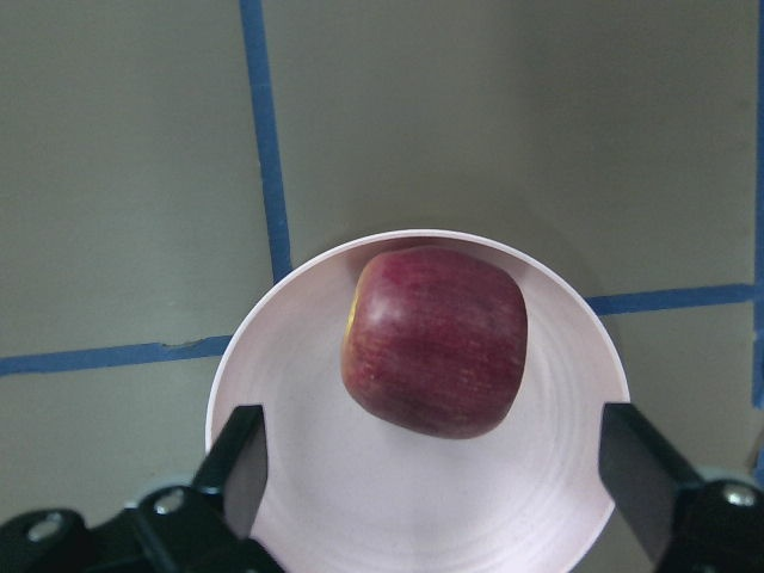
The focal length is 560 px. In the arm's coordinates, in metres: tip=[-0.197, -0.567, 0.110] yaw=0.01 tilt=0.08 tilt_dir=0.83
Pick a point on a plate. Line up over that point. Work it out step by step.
Plate: pixel (367, 496)
Going straight down, the gripper lands at: (420, 376)
Error right in the picture ~ -0.023 m
Error up in the picture ~ -0.088 m
Picture right, in the arm's axes = (cos(yaw), sin(yaw)) = (cos(0.01), sin(0.01)) = (1.000, 0.010)
Picture up, in the arm's axes = (-sin(yaw), cos(yaw)) = (-0.010, 1.000)
Move = error right * picture right + error up * picture up = -0.023 * (1.000, 0.010) + (-0.088) * (-0.010, 1.000) = (-0.022, -0.088) m
Goal = tip + move = (-0.197, -0.567) + (-0.022, -0.088) = (-0.219, -0.655) m
Length of the move = sqrt((-0.022)**2 + (-0.088)**2) = 0.091 m
Lined up before the move (within 0.02 m)? 0.091 >= 0.02, so no
